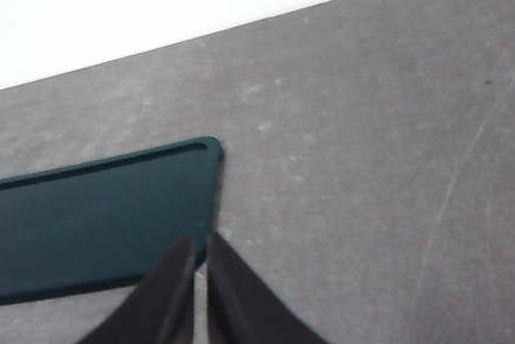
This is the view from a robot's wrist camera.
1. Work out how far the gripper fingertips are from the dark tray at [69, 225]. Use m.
0.346
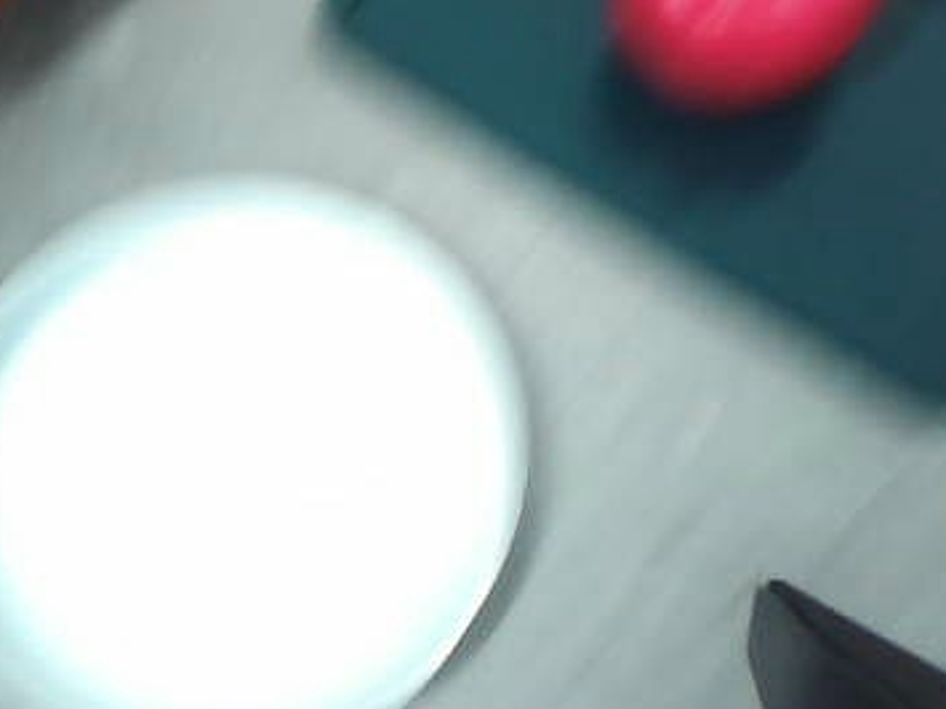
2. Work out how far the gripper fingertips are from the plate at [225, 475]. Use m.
0.260
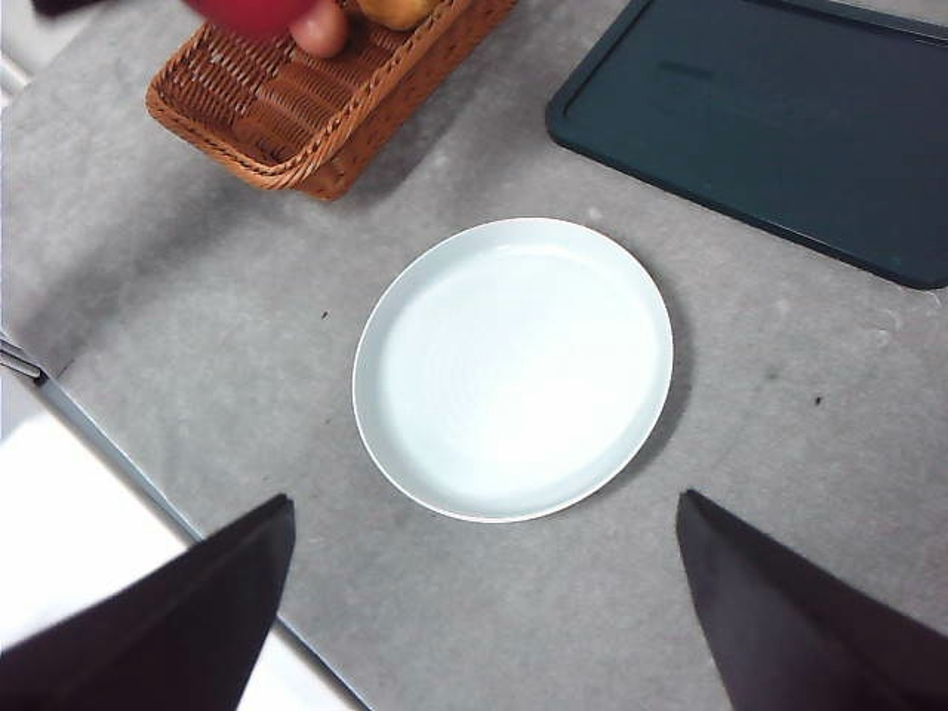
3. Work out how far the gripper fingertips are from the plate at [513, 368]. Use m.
0.265
